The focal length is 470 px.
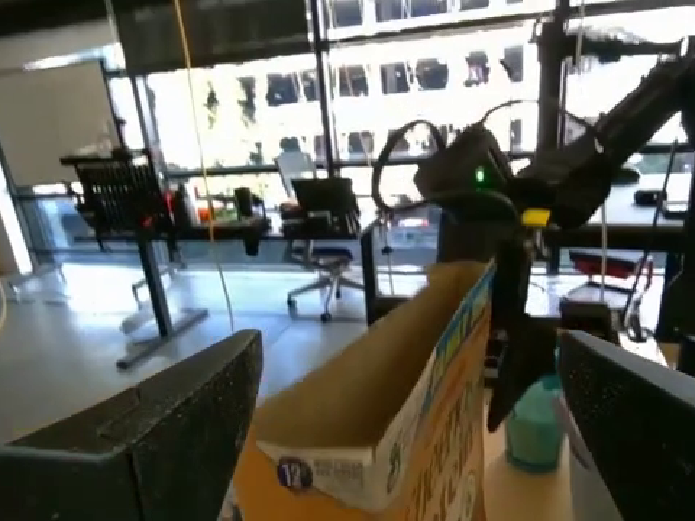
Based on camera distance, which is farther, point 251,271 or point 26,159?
point 26,159

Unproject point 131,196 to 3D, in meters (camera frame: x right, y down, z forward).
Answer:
(-1.043, -0.311, 2.297)

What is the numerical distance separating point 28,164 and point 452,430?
523.4cm

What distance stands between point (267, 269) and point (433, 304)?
137.78 inches

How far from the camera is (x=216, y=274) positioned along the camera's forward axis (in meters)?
4.030

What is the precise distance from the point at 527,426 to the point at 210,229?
2001 millimetres

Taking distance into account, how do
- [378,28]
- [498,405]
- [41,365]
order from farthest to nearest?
[378,28] > [41,365] > [498,405]

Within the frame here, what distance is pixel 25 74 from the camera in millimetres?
4171

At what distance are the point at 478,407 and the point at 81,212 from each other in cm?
266.2

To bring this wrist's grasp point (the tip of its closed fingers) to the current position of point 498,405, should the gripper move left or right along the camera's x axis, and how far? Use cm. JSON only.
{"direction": "right", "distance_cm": 9.0}

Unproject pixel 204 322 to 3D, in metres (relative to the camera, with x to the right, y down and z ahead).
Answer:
(-0.979, 0.424, 3.258)

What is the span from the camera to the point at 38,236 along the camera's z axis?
4.583 meters

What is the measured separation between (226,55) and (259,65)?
0.291 m

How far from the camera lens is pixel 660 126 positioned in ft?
1.459

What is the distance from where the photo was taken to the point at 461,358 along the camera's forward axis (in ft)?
0.777

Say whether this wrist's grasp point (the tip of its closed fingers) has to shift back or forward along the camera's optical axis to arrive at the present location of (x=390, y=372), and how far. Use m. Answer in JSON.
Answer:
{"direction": "forward", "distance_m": 0.112}

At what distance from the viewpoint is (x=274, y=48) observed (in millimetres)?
3582

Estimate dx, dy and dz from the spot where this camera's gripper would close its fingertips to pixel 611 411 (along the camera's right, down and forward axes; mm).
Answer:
(35, 8, -24)

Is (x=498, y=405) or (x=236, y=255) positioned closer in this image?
(x=498, y=405)

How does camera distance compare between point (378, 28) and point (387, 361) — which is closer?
point (387, 361)

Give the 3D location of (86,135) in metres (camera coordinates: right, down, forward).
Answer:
(-2.279, -1.094, 4.159)

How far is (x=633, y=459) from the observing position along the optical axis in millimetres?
79

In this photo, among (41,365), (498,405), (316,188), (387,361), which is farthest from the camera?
(41,365)

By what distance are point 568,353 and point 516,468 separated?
0.510 meters

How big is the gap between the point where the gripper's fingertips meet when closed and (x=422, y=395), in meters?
0.080

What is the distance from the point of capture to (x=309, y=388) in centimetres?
18.5

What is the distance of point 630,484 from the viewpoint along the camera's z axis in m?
0.080
